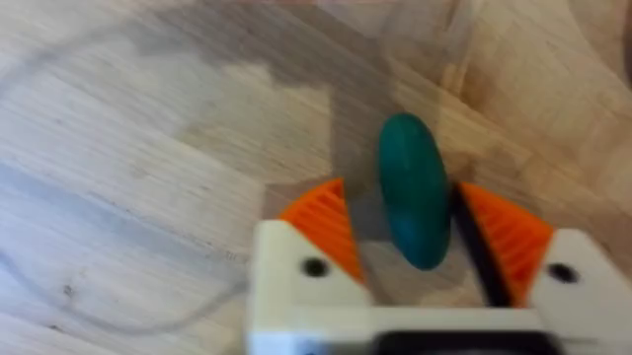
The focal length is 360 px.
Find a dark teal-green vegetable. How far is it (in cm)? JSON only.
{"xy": [413, 177], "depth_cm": 17.5}
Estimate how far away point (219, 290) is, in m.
0.211
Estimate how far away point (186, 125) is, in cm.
18.2
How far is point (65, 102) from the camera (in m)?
0.173
